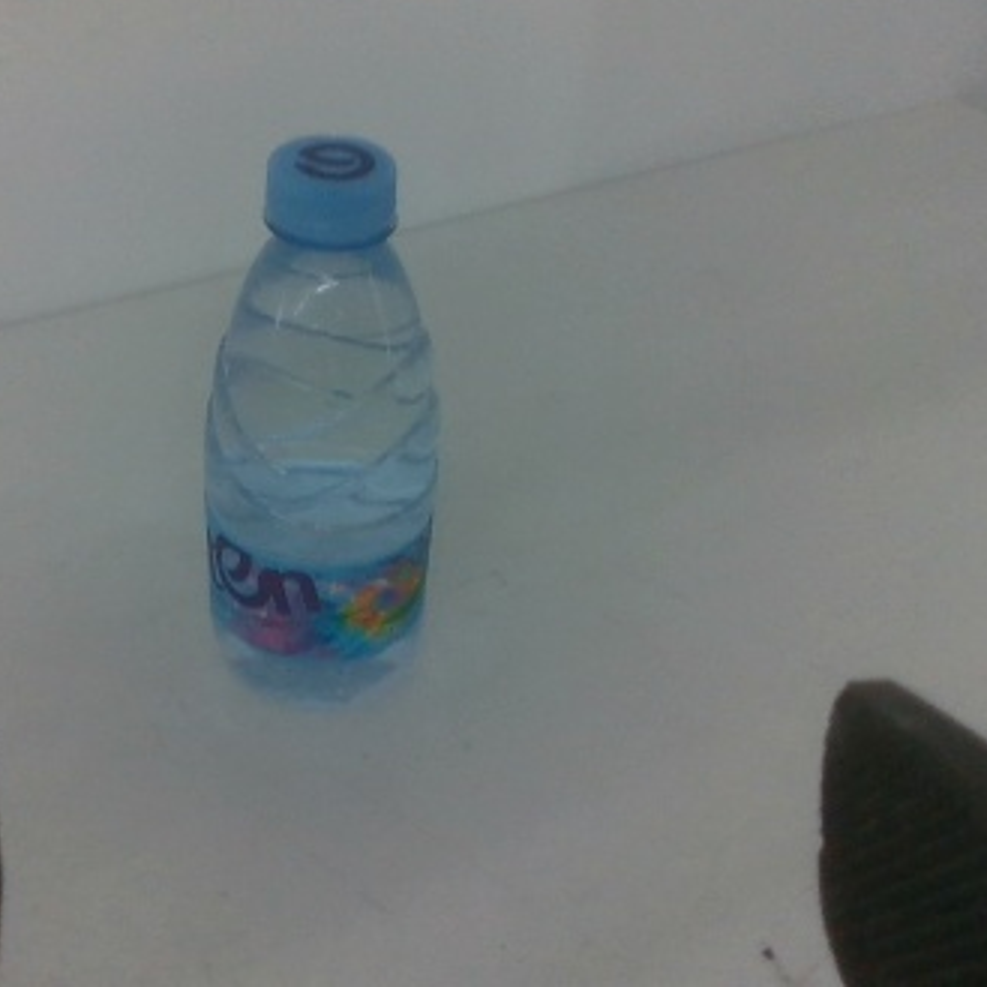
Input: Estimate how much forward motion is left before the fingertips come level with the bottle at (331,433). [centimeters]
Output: approximately 21.1 centimeters
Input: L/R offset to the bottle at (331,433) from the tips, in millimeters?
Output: left by 11 millimeters
